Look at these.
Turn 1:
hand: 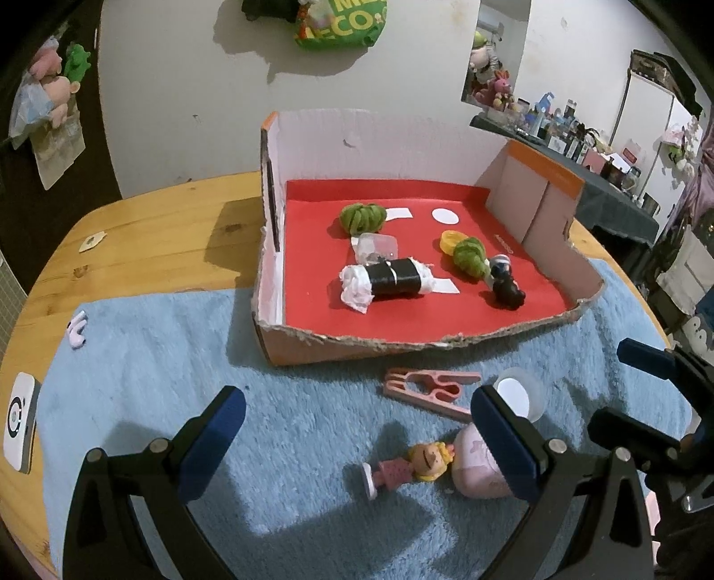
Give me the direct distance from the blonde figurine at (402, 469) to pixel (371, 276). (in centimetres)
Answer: 12.1 centimetres
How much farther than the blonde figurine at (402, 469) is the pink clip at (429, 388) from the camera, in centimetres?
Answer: 3.7 centimetres
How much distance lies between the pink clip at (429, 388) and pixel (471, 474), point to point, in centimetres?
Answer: 5.9 centimetres
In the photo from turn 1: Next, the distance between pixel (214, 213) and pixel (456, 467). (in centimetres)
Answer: 34.0 centimetres
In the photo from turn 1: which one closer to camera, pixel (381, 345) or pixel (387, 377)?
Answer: Pixel (381, 345)
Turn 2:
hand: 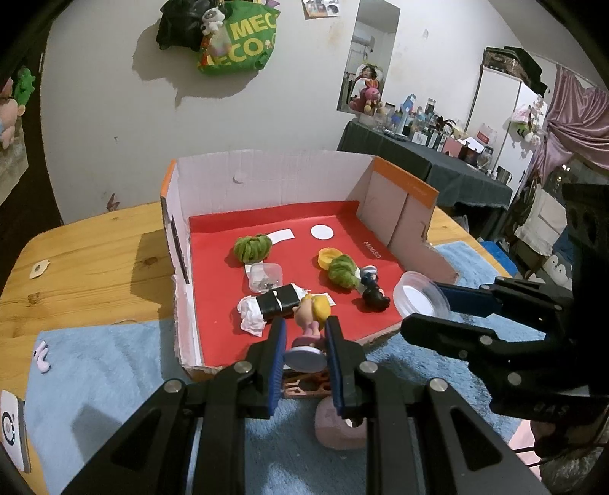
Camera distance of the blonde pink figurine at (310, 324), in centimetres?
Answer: 12.1 centimetres
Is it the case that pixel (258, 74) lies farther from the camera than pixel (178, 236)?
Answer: Yes
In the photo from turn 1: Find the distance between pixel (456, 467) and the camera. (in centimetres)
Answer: 11.6 centimetres
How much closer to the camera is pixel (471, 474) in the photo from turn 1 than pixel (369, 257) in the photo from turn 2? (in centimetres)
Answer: 19.0 centimetres
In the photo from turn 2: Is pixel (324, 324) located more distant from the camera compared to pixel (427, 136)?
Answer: No
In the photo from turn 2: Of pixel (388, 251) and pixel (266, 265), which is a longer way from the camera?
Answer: Pixel (388, 251)
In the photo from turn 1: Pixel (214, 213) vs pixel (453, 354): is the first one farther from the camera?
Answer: Yes
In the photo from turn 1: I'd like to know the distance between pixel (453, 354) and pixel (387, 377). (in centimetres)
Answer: 5.3 centimetres
